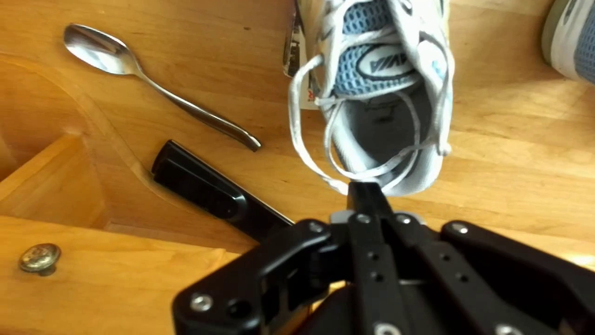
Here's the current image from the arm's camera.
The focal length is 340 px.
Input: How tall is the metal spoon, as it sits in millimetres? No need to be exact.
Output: 21
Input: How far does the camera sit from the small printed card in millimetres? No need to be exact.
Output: 293
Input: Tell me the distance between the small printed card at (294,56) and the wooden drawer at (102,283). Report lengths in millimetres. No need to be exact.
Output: 221
